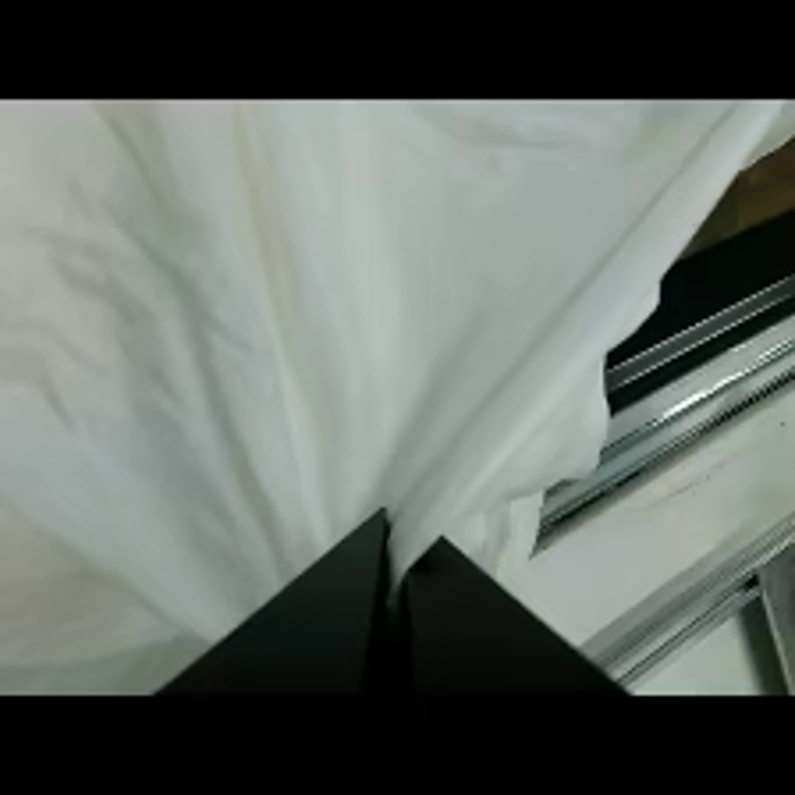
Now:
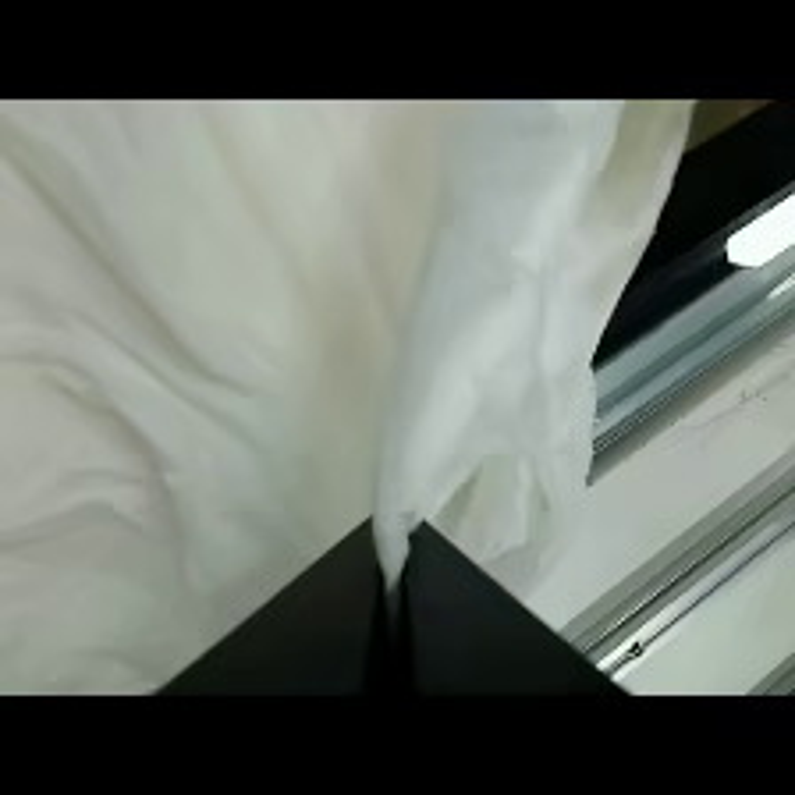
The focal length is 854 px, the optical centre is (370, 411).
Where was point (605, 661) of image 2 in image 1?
hidden
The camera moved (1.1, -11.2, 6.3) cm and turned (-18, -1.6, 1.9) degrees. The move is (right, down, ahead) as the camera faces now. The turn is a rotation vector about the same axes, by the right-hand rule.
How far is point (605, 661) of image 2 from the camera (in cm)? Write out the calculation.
Same point in image 1: hidden, so can't triangulate
Depth by eye: about 42.6 cm
